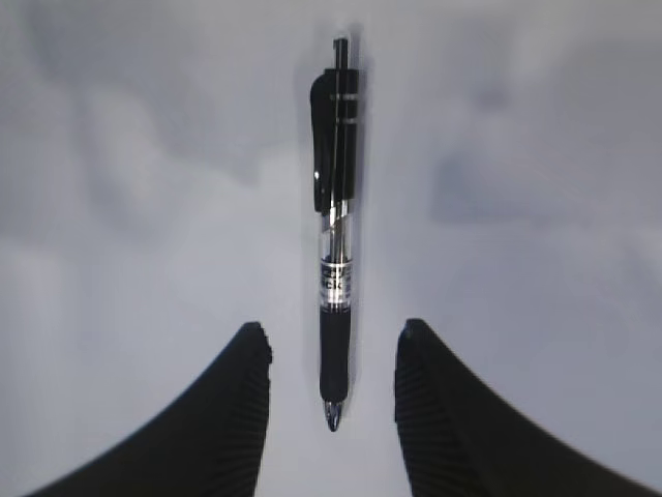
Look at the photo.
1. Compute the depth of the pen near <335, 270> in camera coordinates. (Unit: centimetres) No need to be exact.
Roughly 18 cm.
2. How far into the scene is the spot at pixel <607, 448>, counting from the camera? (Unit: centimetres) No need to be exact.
Roughly 20 cm.
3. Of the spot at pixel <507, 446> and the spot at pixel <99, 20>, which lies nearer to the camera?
The spot at pixel <507, 446>.
